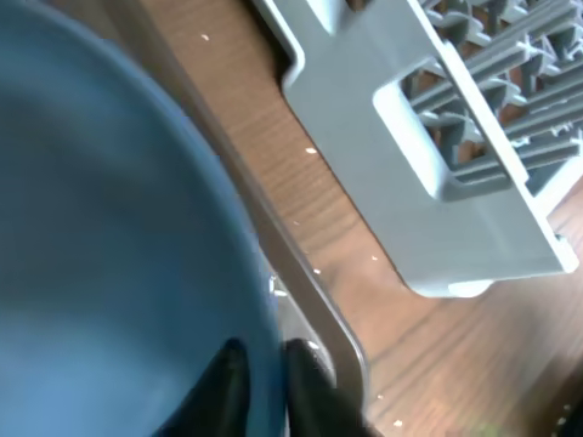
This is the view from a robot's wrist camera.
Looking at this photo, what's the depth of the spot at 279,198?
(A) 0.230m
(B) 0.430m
(A)

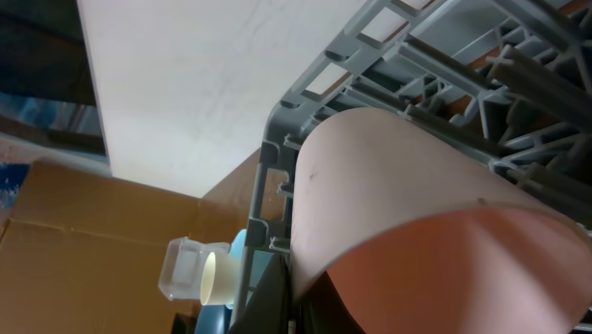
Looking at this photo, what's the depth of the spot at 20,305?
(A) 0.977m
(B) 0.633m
(A)

